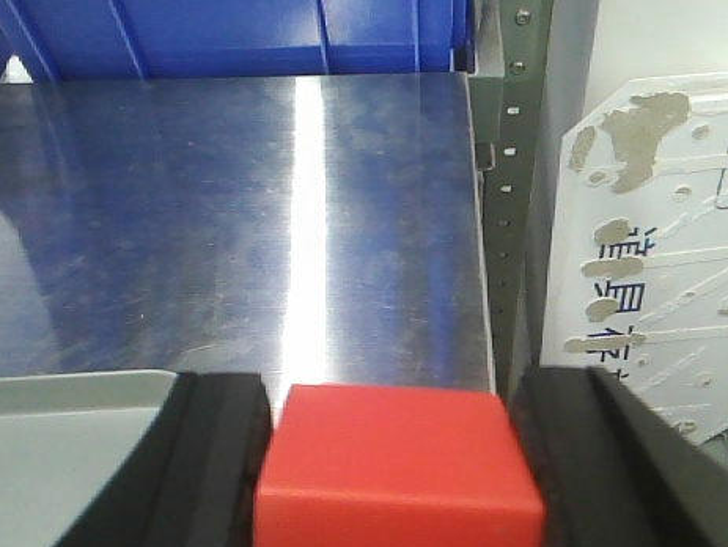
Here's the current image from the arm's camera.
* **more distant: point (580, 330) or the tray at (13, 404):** point (580, 330)
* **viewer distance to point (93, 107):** 54.8 centimeters
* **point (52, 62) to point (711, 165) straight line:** 67.5 centimeters
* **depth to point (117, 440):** 35.8 centimeters
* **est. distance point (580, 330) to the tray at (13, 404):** 80.2 centimeters
